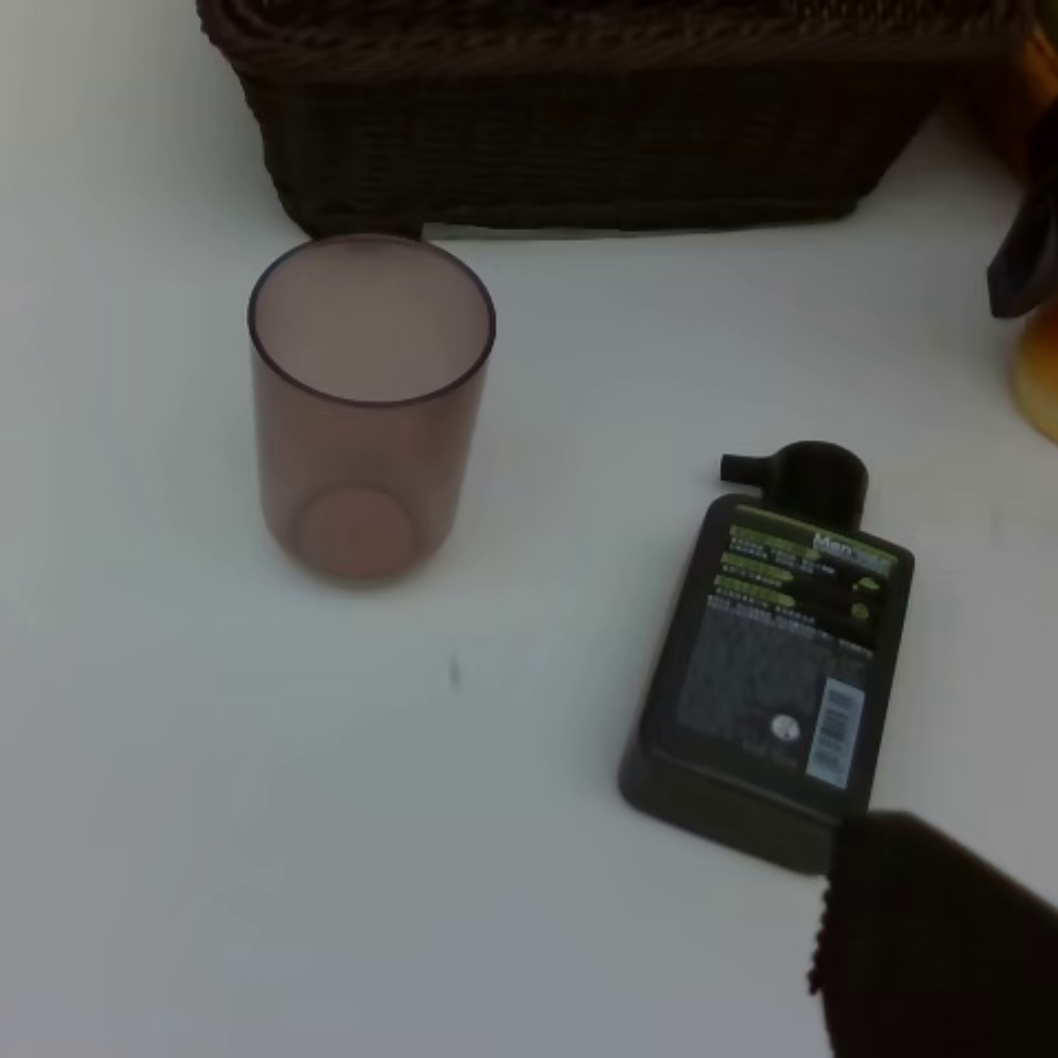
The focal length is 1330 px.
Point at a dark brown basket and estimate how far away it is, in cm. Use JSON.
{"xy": [631, 115], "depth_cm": 47.6}
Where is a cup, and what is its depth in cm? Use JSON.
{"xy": [371, 329], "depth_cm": 41.3}
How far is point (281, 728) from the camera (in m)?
0.41
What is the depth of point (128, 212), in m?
0.53
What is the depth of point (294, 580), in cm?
43.8
